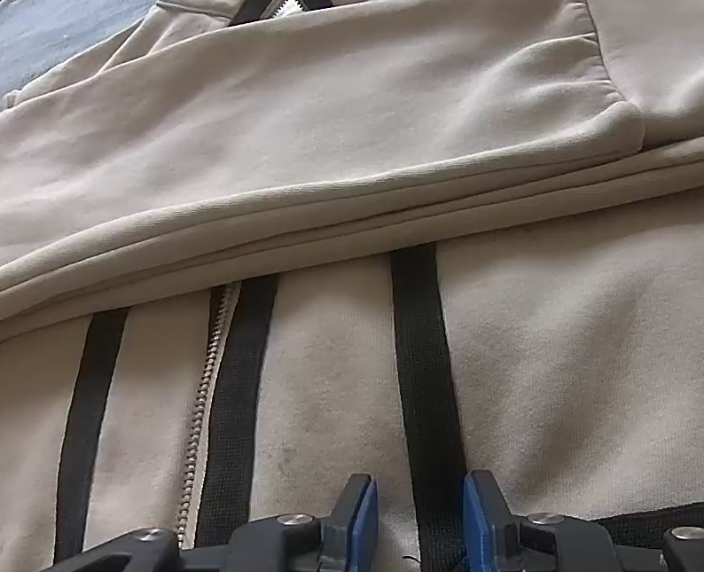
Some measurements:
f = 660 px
The range from the camera to the point at (274, 411) is 18.3 cm.
The distance between the lens and the point at (420, 562) is 14.3 cm.
In this image, the point at (410, 68) is behind the point at (651, 238) by roughly 9.2 cm.
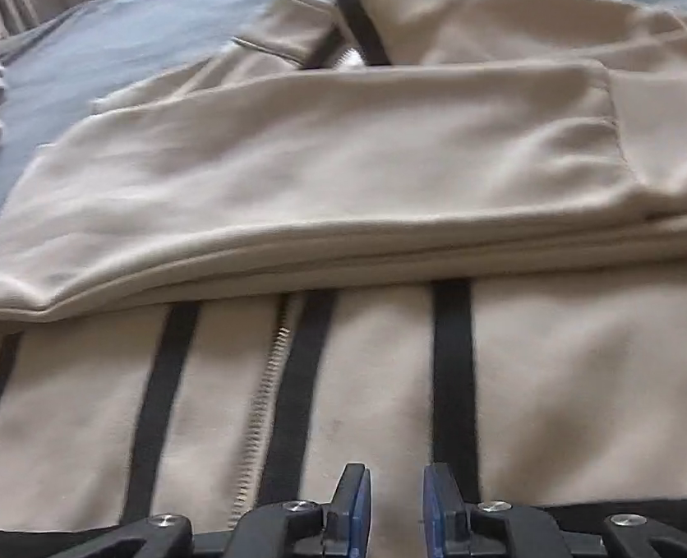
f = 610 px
The range from the camera to the point at (352, 1) is 39.1 cm.
The distance between the lens and the point at (250, 131) is 35.0 cm.
In this image, the point at (65, 8) is behind the point at (514, 528) by roughly 146.5 cm.
